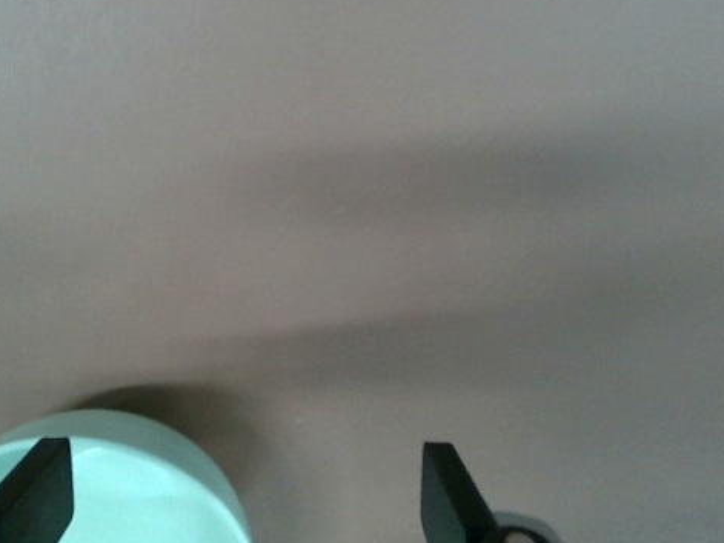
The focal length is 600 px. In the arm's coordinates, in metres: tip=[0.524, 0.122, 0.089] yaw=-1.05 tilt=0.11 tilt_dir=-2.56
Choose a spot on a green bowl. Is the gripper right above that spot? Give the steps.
Green bowl: at (159, 534)
Spot straight below the gripper: (262, 329)
Error right in the image ≈ -0.051 m
Error up in the image ≈ -0.102 m
Image right, in the arm's axes = (cos(yaw), sin(yaw)) = (cos(-1.05), sin(-1.05)) = (0.498, -0.867)
Image up, in the arm's axes = (-sin(yaw), cos(yaw)) = (0.867, 0.498)
Move = error right × image right + error up × image up = -0.051 × (0.498, -0.867) + (-0.102) × (0.867, 0.498) = (-0.114, -0.007) m
Goal = tip + move = (0.524, 0.122) + (-0.114, -0.007) = (0.410, 0.115) m
Distance to move = √((-0.114)² + (-0.007)²) = 0.114 m
Lined up (within 0.02 m)? 0.114 ≥ 0.02, so no
